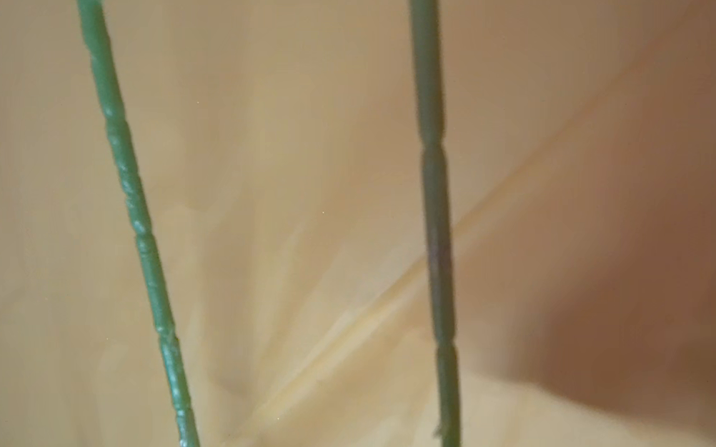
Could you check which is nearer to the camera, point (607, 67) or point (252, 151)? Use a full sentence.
Point (607, 67) and point (252, 151) differ in depth, and the closer of them is point (607, 67).
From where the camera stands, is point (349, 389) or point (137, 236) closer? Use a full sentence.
When point (349, 389) and point (137, 236) are compared by distance to the camera, the closer is point (349, 389).
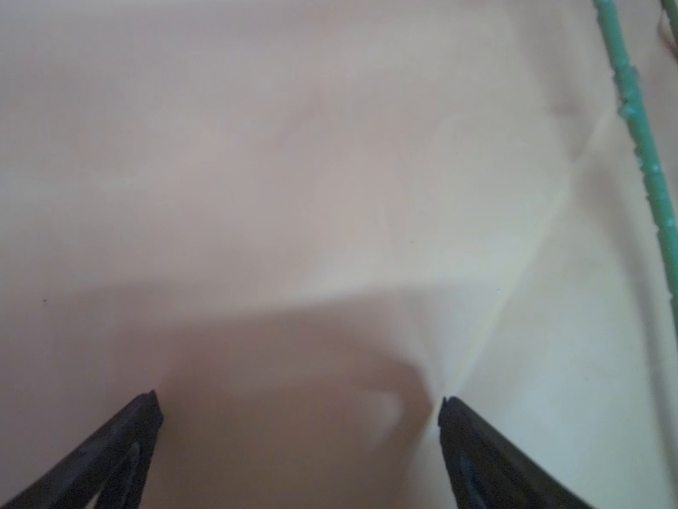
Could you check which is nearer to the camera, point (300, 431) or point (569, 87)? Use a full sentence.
Point (300, 431) and point (569, 87) differ in depth, and the closer of them is point (300, 431).
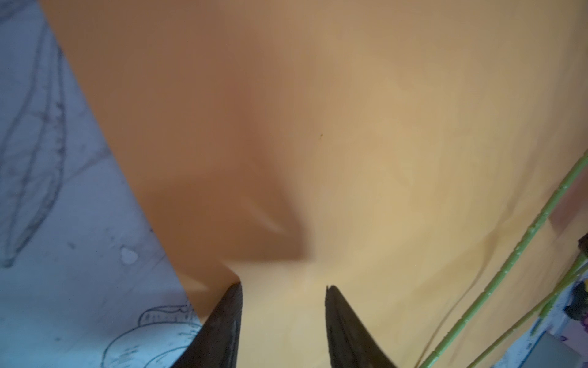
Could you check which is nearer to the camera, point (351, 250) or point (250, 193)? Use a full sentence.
Point (351, 250) and point (250, 193) differ in depth, and the closer of them is point (250, 193).
